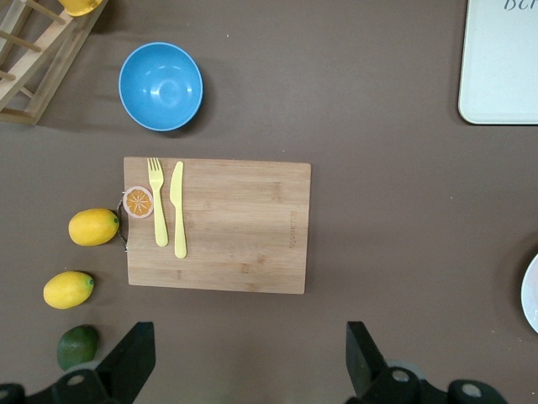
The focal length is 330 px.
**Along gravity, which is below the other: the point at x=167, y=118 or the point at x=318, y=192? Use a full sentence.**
The one that's lower is the point at x=318, y=192.

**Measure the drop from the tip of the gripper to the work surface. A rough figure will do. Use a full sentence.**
The fingertips are 0.43 metres off the work surface.

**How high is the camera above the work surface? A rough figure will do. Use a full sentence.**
The lens's height over the work surface is 0.58 metres.

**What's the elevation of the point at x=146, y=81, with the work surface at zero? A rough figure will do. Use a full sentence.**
The point at x=146, y=81 is 0.02 metres above the work surface.

